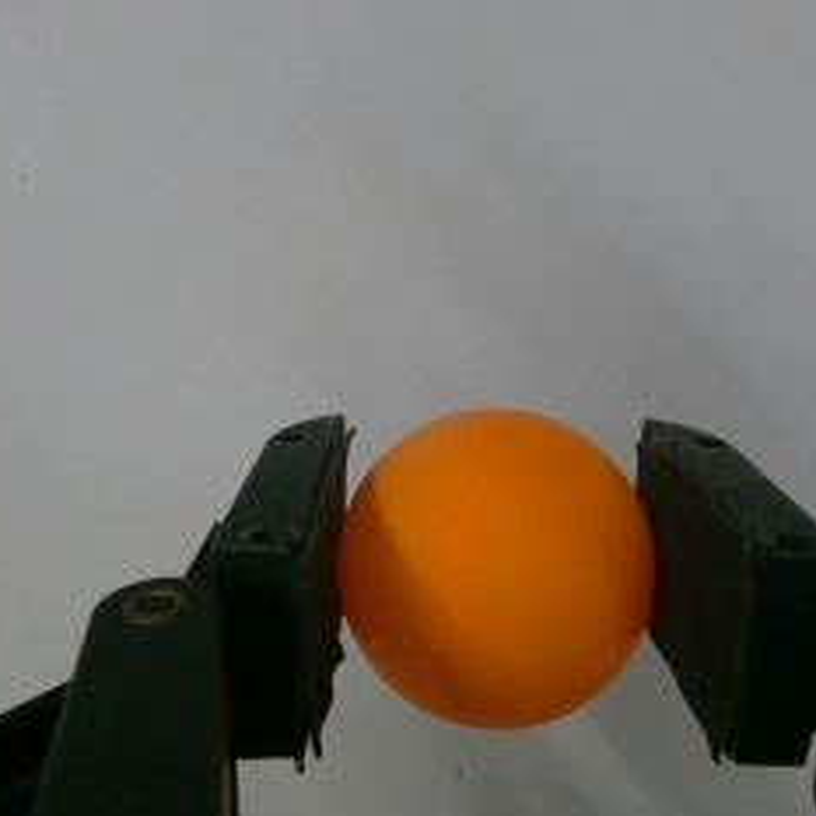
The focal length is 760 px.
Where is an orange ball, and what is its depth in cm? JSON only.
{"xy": [495, 548], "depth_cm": 8.3}
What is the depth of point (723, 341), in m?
0.180
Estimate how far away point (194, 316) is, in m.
0.188
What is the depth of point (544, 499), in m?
0.085
